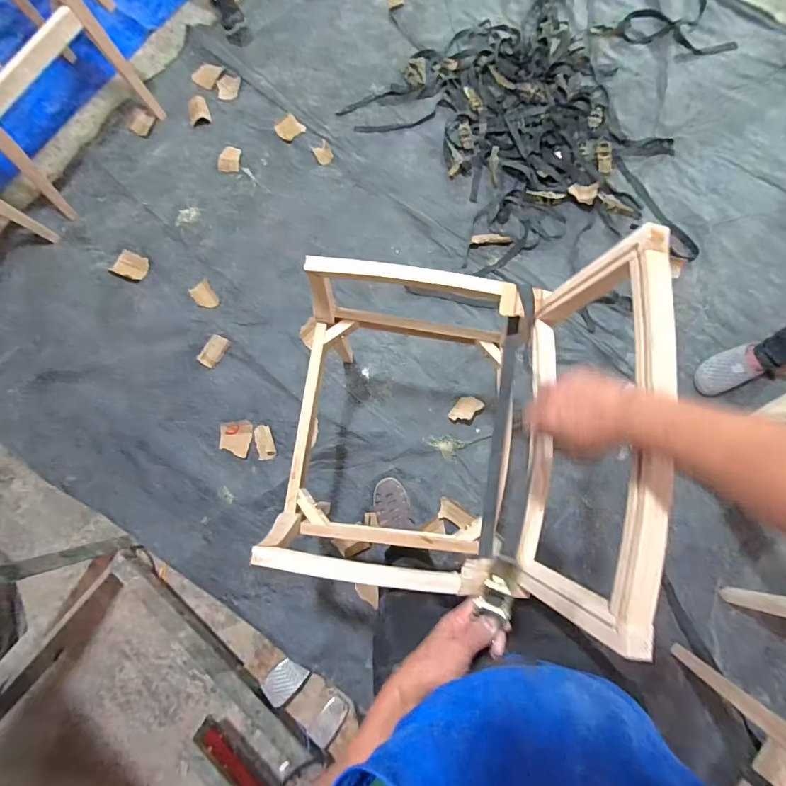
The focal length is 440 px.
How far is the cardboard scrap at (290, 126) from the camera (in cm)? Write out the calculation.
Endpoints: (277, 136), (298, 120)
Real size ≈ 9.7 cm
Size in the image = sqrt((298 - 277)^2 + (136 - 120)^2) = 26 px
Depth = focal length * real size / size in the image = 440 * 9.7 / 26 = 164.2 cm
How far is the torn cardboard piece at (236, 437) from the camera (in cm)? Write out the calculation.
Endpoints: (242, 420), (241, 459)
Real size ≈ 12.6 cm
Size in the image = sqrt((242 - 241)^2 + (459 - 420)^2) = 39 px
Depth = focal length * real size / size in the image = 440 * 12.6 / 39 = 142.2 cm
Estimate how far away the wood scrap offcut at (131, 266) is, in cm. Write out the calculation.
Endpoints: (115, 260), (148, 274)
Real size ≈ 12.8 cm
Size in the image = sqrt((148 - 115)^2 + (274 - 260)^2) = 36 px
Depth = focal length * real size / size in the image = 440 * 12.8 / 36 = 156.4 cm
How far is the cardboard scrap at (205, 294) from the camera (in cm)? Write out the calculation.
Endpoints: (198, 282), (215, 308)
Real size ≈ 10.6 cm
Size in the image = sqrt((215 - 198)^2 + (308 - 282)^2) = 31 px
Depth = focal length * real size / size in the image = 440 * 10.6 / 31 = 150.5 cm
